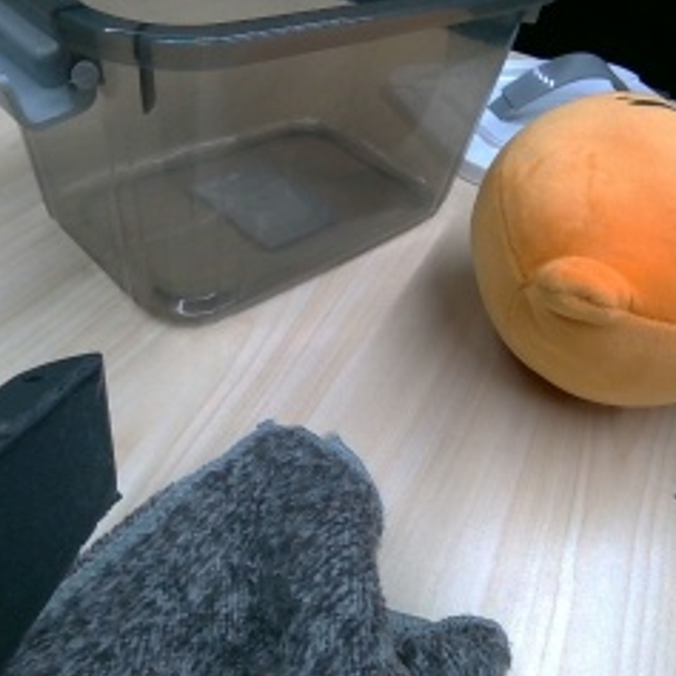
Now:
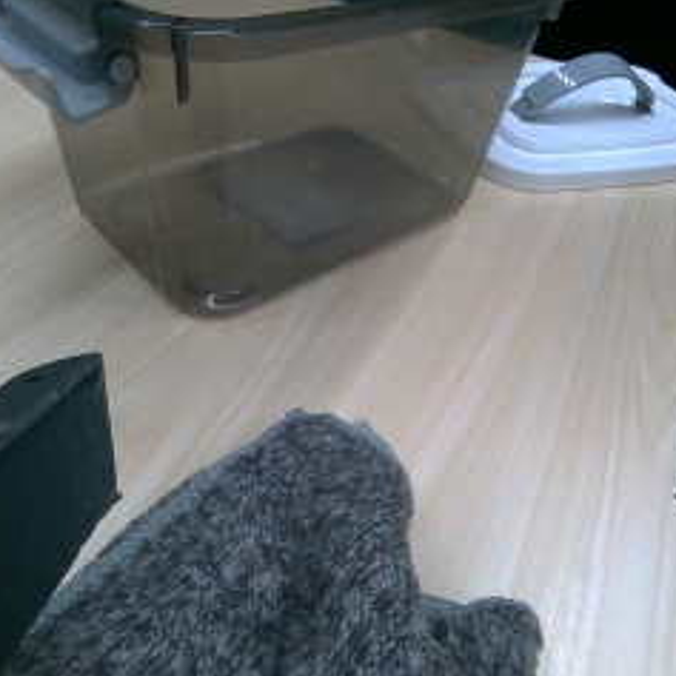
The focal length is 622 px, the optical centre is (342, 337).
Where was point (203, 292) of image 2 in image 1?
[174, 297]
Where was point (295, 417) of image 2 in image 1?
[265, 430]
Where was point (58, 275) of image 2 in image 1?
[24, 279]
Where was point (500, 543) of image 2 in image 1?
[471, 557]
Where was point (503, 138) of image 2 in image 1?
[482, 138]
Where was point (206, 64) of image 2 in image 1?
[172, 72]
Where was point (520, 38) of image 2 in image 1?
[501, 35]
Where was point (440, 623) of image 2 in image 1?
[408, 644]
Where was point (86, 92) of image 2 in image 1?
[48, 97]
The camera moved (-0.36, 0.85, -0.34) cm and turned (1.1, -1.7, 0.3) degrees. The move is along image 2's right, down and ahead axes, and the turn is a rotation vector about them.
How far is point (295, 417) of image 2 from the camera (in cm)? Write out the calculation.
Match in image 1: (265, 430)
Lens distortion: small
Corrected for the turn = (265, 430) rotated by (-1.1, 1.7, -0.3) degrees = (284, 442)
Disparity in y = 442 − 417 = 25 px
Pixels from centre = 442 − 337 = 105 px
Depth = (focal length × move down − pixels from centre × move ahead) ÷ disparity = (622 × 0.85 − 105 × (-0.34)) ÷ 25 = (528.7 − (-35.7)) ÷ 25 = 564.4 ÷ 25 = 22.6 cm
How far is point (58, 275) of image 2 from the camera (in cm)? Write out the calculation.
Match in image 1: (24, 279)
Lens distortion: small
Corrected for the turn = (24, 279) rotated by (-1.1, 1.7, -0.3) degrees = (47, 293)
Disparity in y = 293 − 275 = 18 px
Pixels from centre = 293 − 337 = -44 px
Depth = (focal length × move down − pixels from centre × move ahead) ÷ disparity = (622 × 0.85 − (-44) × (-0.34)) ÷ 18 = (528.7 − 14.96) ÷ 18 = 513.74 ÷ 18 = 28.5 cm
